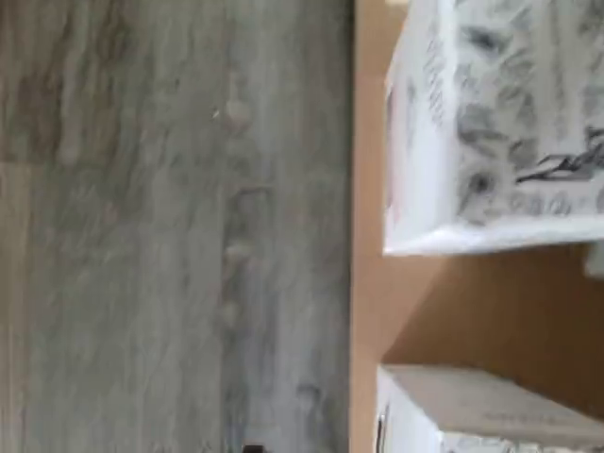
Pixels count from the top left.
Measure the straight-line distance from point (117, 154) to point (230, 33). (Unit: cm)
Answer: Around 12.8 cm
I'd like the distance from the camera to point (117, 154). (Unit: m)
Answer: Around 0.434 m
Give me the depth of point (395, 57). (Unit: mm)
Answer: Around 326 mm
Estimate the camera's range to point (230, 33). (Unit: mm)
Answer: Around 446 mm
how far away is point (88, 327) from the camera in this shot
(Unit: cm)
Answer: Around 42.2 cm
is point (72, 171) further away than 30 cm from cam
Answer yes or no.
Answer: Yes
